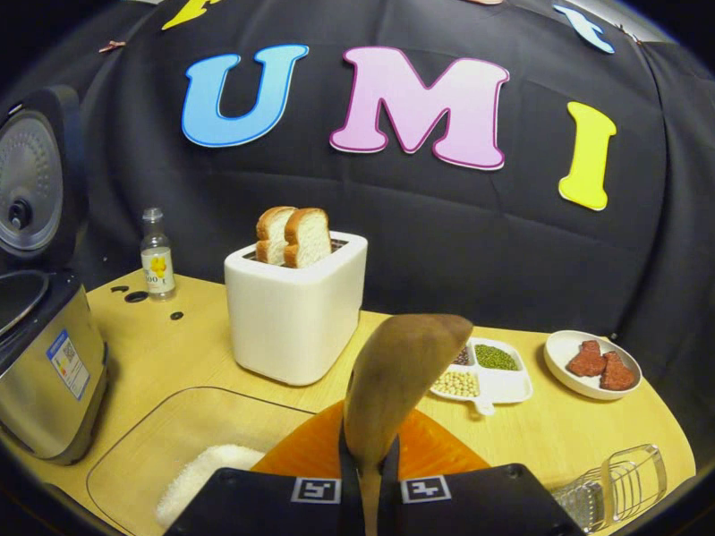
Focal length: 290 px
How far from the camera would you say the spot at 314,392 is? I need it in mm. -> 307 mm
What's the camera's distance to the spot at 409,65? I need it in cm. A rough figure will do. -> 45 cm
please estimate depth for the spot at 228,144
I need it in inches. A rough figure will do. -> 21 in
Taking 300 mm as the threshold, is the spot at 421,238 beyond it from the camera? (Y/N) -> Y
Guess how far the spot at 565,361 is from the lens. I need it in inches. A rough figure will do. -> 14 in
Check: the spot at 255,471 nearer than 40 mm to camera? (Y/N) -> N
